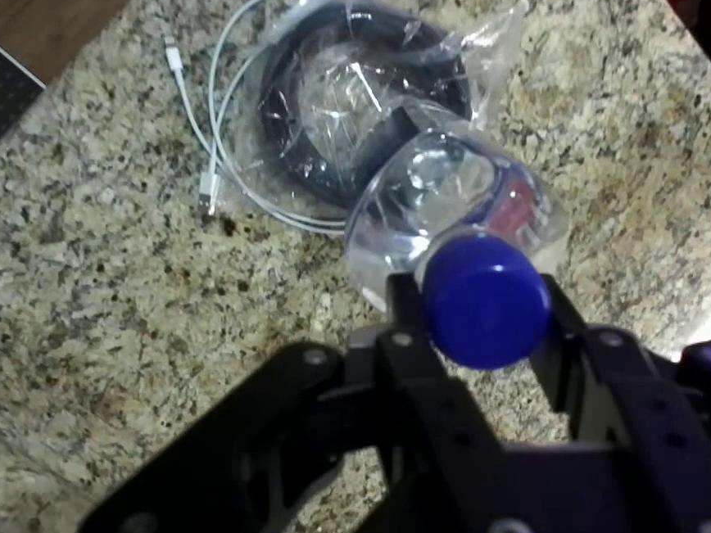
Q1. Please report the distance between the lens and the surface at (52, 416).
A1. Roughly 0.379 m.

Q2. How far into the scene is the surface at (597, 482), counting from the camera?
A2. Roughly 0.090 m.

Q3. Determine the distance from the surface at (255, 160) to the surface at (52, 416).
A3. Roughly 0.204 m.

Q4. Between the surface at (289, 165) and the surface at (446, 472), what's closest to the camera?
A4. The surface at (446, 472).

Q5. Which is nearer to the camera, would you say: the package seen at (331, 86) or the surface at (516, 496)?
A5. The surface at (516, 496).

Q6. the depth at the surface at (255, 160)?
A6. Roughly 0.389 m.

